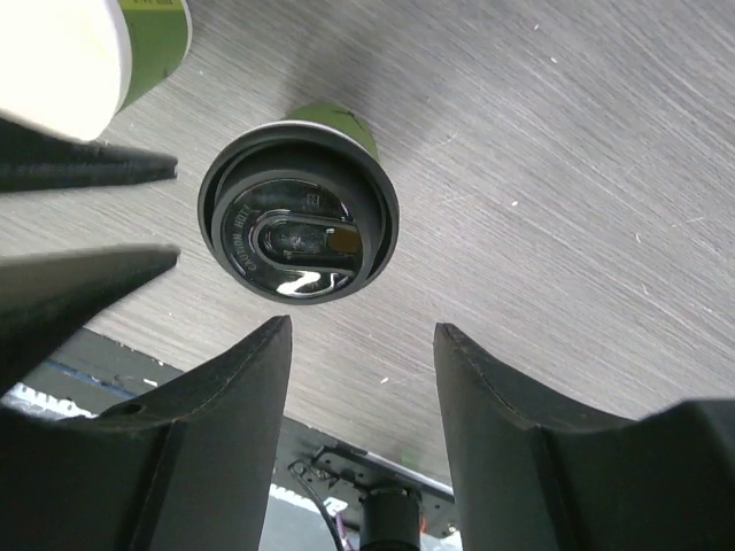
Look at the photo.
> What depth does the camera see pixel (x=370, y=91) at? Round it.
About 28 centimeters from the camera.
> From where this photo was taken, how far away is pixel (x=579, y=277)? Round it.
It's about 34 centimeters away.
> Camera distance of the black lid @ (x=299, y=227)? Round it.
Close to 19 centimeters.
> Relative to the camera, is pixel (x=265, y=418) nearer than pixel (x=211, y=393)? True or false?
False.
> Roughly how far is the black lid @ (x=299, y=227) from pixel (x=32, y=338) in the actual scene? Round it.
Roughly 11 centimeters in a straight line.
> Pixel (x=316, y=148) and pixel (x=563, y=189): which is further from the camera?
Pixel (x=563, y=189) is the farther one.
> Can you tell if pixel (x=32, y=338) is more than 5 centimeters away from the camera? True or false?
True.
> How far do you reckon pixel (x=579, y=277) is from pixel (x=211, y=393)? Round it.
Around 32 centimeters.
